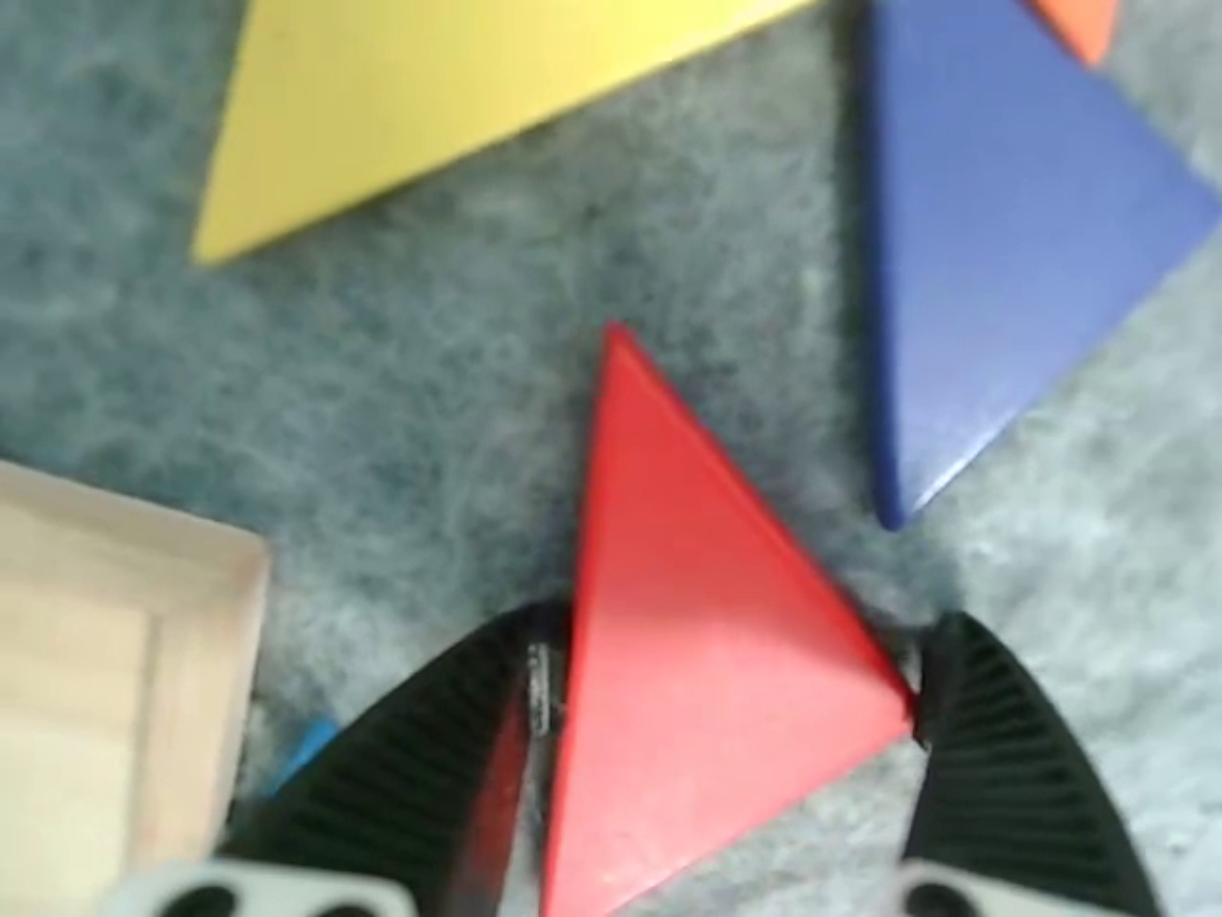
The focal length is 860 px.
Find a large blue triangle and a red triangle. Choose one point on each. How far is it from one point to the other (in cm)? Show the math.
Large blue triangle: pixel (1003, 213), depth: about 8.7 cm
Red triangle: pixel (697, 652), depth: about 10.6 cm
Offset in the image plane: about 5.7 cm
Depth offset = 10.6 - 8.7 = 1.9 cm
Total distance = sqrt(offset in the image plane^2 + depth offset^2) = sqrt(5.7^2 + 1.9^2) = 6.0 cm
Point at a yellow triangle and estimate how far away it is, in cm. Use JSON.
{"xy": [461, 86], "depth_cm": 8.4}
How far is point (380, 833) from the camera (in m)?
0.079
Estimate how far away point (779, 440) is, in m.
0.107
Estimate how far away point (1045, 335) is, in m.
0.092
